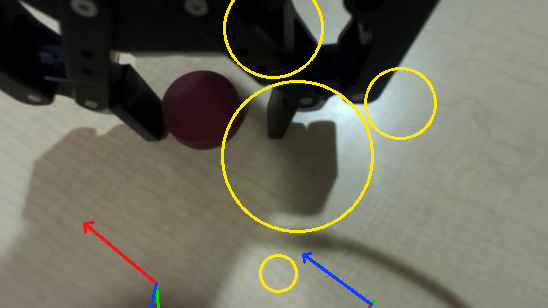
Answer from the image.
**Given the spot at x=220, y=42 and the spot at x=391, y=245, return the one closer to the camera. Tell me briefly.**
It looks like the spot at x=220, y=42 is nearer.

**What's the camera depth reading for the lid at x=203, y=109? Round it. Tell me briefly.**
It's about 16 centimeters away.

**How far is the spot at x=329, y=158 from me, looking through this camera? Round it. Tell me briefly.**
Roughly 16 centimeters.

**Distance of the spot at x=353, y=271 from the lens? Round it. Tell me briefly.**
It's roughly 14 centimeters from the lens.

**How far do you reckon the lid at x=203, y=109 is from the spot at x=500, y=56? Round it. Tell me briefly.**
roughly 16 centimeters

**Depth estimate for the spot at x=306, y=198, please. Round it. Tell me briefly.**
It's about 15 centimeters away.

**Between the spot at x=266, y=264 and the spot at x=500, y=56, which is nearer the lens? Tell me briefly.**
Closer: the spot at x=266, y=264

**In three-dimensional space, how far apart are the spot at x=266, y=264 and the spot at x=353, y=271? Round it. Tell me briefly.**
It comes to 4 centimeters.

